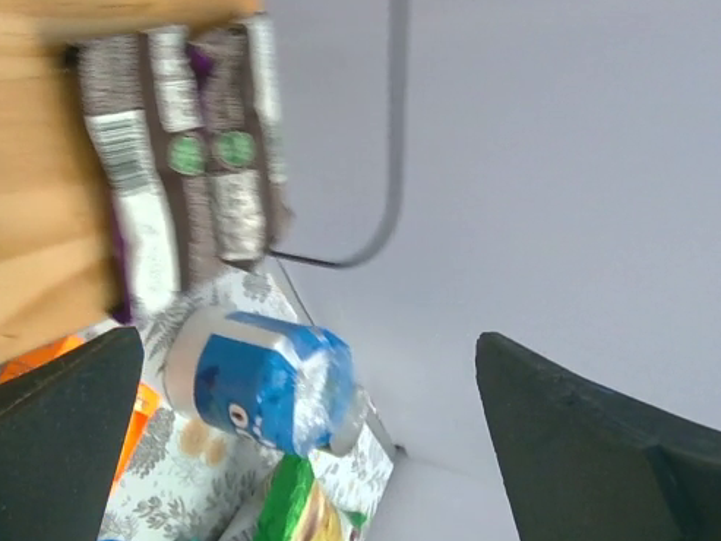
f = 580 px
1. I want to know how far the surface at column 220, row 218 is from the camera. (in centimeters) Leave out the unit.
26
2. I want to know how far the surface at column 174, row 364 is from the camera. (in centimeters) Leave out the unit.
48
3. I want to know how far the surface at column 682, row 98 is from the camera. (in centimeters) Leave out the unit.
31
4. I want to know how far the surface at column 411, row 467 is from the camera. (in centimeters) Leave out the unit.
103
5. I want to know how far the surface at column 347, row 478 is from the camera. (in centimeters) Leave out the unit.
84
